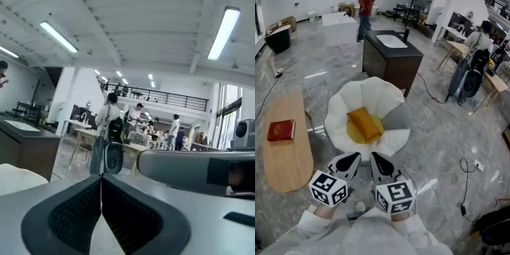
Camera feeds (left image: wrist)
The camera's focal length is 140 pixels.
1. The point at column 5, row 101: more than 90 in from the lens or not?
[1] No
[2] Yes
[2]
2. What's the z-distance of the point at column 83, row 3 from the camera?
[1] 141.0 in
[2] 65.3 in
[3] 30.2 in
[2]
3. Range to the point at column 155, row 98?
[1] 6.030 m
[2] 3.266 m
[1]
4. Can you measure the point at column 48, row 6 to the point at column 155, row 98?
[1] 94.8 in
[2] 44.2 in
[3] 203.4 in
[3]
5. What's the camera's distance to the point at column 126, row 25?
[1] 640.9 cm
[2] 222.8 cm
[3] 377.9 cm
[2]
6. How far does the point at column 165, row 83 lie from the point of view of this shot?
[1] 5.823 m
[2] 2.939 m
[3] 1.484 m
[1]
